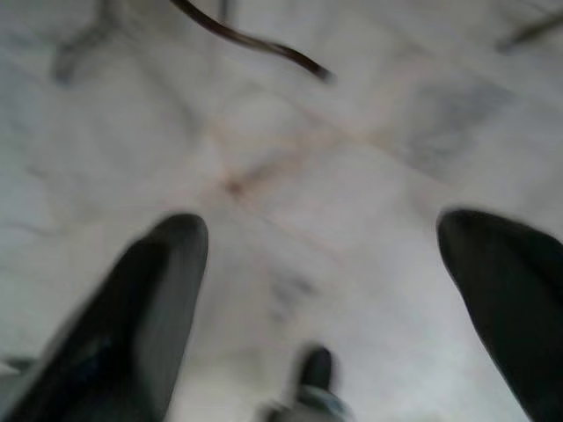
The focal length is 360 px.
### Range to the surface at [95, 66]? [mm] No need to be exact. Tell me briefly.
Depth: 861 mm.

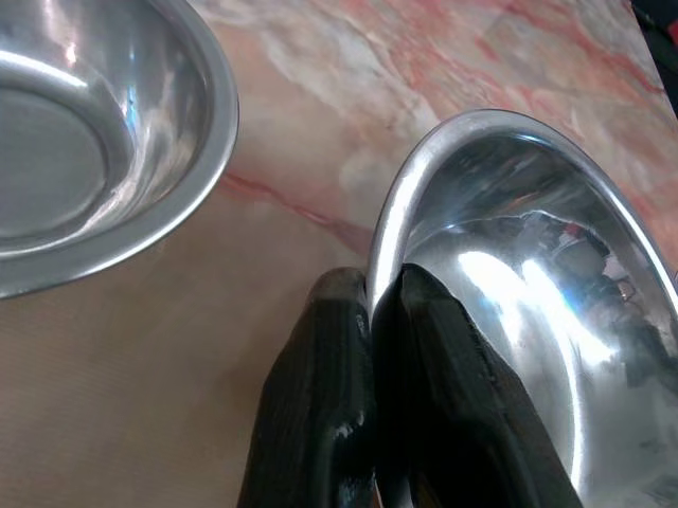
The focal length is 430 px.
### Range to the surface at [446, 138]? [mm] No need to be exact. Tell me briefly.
Depth: 111 mm.

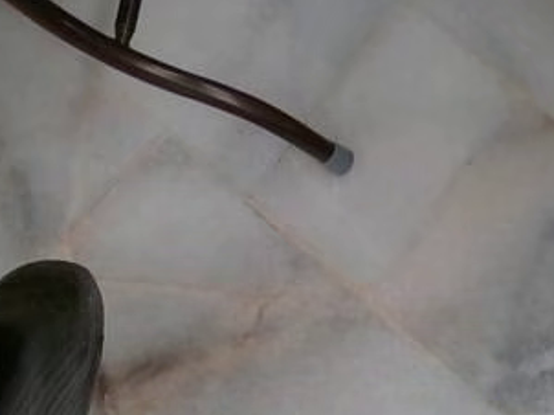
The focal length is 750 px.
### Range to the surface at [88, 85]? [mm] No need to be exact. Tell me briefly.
Depth: 762 mm.

